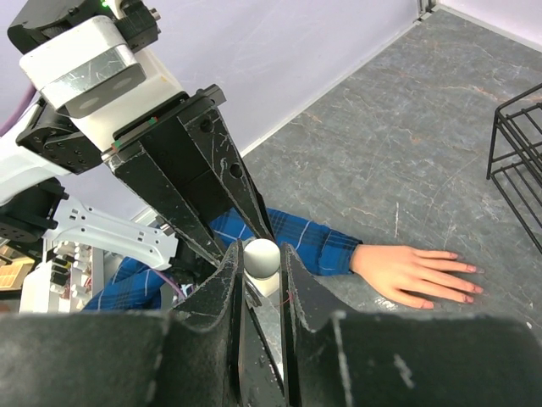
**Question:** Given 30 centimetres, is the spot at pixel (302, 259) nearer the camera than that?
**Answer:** nope

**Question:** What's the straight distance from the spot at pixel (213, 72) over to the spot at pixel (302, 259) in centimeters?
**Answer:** approx. 45.6 centimetres

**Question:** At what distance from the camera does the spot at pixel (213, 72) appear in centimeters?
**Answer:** approx. 73.5 centimetres

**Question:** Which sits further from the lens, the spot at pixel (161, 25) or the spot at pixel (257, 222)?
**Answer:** the spot at pixel (161, 25)

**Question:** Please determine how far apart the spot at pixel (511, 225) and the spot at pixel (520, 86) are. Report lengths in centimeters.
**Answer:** approx. 27.5 centimetres

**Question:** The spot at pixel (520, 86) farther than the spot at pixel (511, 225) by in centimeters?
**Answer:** approx. 9.3 centimetres

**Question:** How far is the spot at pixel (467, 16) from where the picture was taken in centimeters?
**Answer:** approx. 71.6 centimetres

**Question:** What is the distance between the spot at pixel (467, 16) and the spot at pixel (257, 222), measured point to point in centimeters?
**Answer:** approx. 79.2 centimetres

